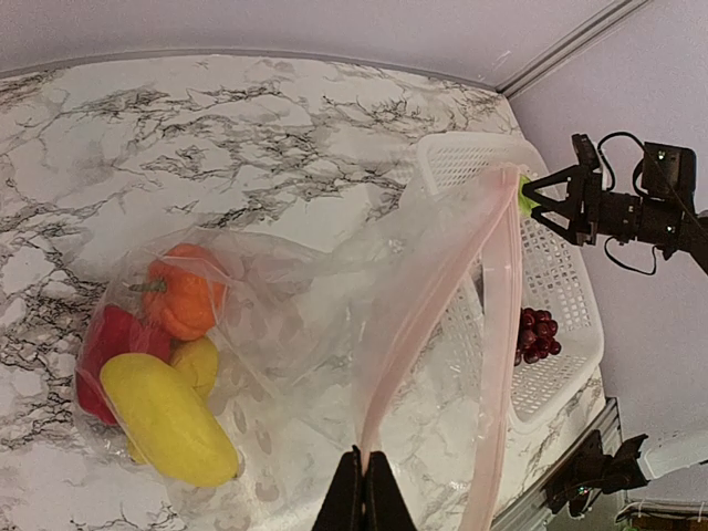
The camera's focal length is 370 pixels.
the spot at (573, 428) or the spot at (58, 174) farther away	The spot at (573, 428).
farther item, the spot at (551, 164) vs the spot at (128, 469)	The spot at (551, 164).
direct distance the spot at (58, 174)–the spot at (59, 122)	6.6 centimetres.
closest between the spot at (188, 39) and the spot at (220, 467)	The spot at (220, 467).
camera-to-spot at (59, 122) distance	28.8 centimetres.
